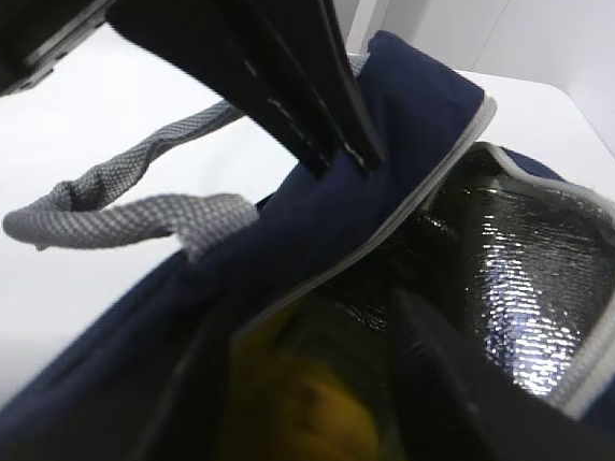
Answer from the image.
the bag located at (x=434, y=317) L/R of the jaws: right
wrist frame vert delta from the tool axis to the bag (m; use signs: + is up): +0.013
